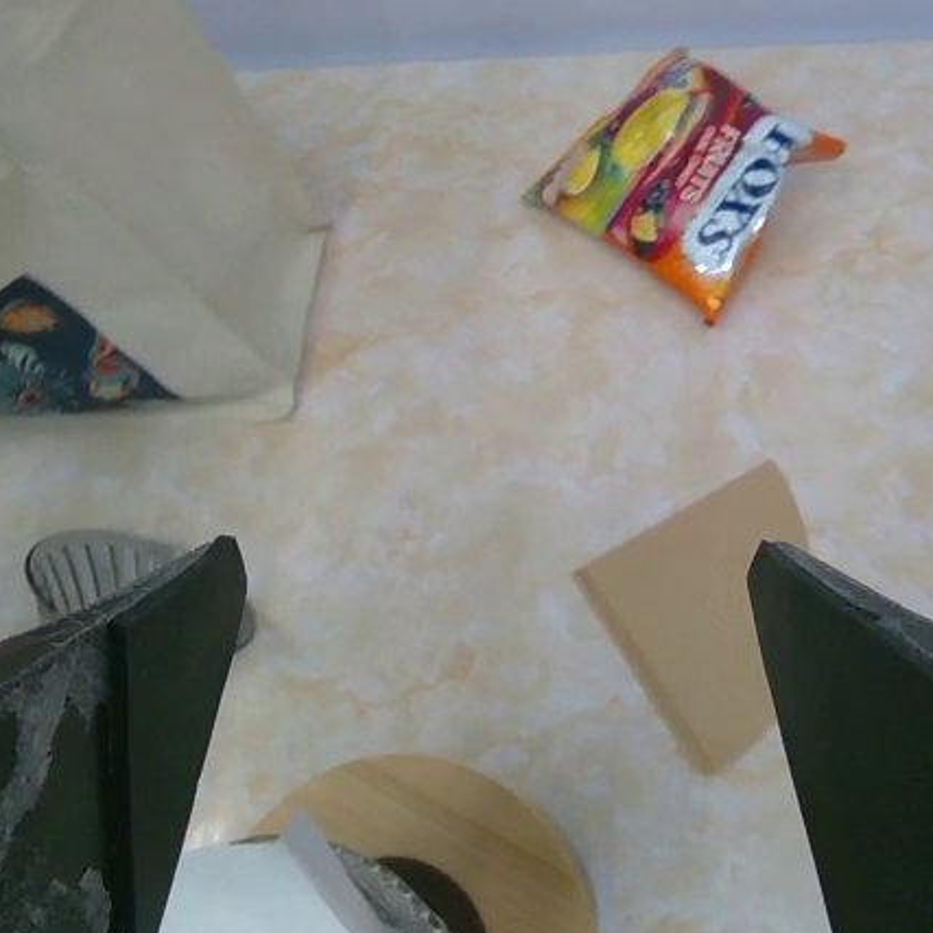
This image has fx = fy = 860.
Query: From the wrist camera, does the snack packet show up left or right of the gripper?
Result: right
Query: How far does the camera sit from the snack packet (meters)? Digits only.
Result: 0.476
